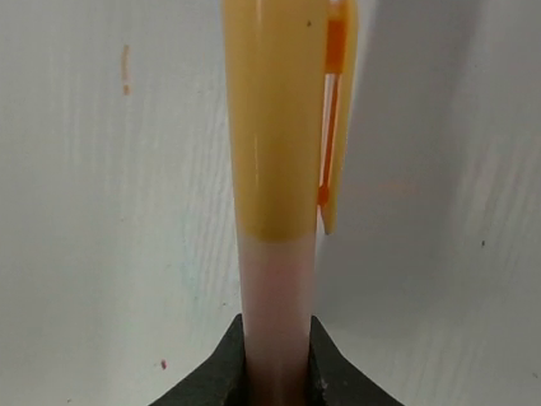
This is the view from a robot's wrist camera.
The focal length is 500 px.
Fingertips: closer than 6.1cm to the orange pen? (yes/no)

no

